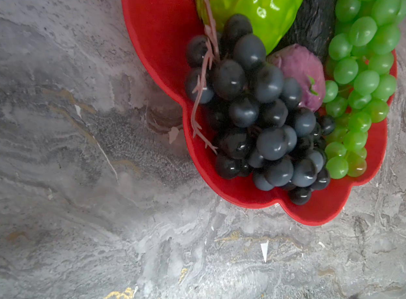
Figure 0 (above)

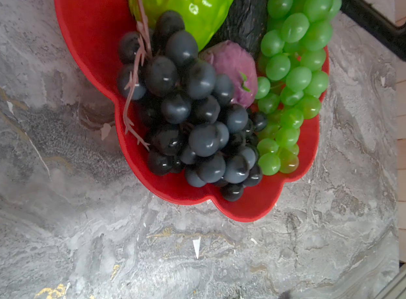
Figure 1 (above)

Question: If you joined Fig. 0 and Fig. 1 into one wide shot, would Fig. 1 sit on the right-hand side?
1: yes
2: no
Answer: 1

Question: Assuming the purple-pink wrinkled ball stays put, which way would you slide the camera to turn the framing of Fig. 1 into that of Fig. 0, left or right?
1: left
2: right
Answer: 1

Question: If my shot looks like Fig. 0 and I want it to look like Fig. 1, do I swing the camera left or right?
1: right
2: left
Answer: 1

